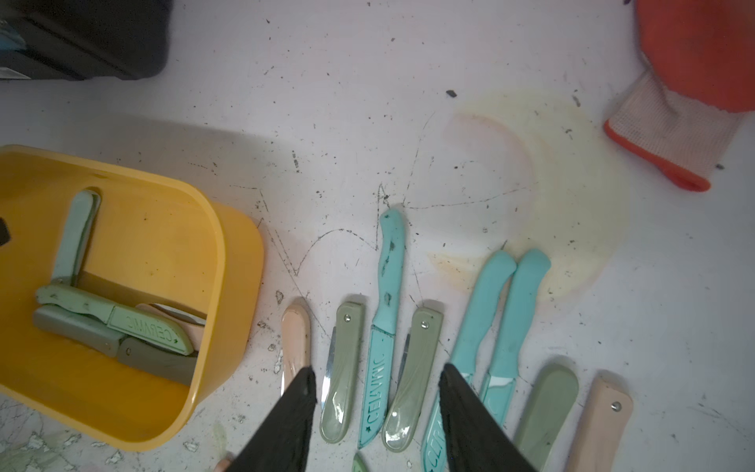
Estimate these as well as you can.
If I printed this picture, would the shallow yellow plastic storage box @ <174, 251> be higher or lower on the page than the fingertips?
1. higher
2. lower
1
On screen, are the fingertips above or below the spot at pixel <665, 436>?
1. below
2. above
2
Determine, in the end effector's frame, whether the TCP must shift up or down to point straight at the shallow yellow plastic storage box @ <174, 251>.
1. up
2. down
2
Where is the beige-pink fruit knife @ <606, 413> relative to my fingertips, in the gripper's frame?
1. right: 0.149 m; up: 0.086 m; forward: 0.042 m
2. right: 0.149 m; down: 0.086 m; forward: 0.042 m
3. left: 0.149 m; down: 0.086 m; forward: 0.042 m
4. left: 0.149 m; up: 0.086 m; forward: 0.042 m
2
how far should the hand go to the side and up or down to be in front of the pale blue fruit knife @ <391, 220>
Right: 0.012 m; up: 0.005 m.
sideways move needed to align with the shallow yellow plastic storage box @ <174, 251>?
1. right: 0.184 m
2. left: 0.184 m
2
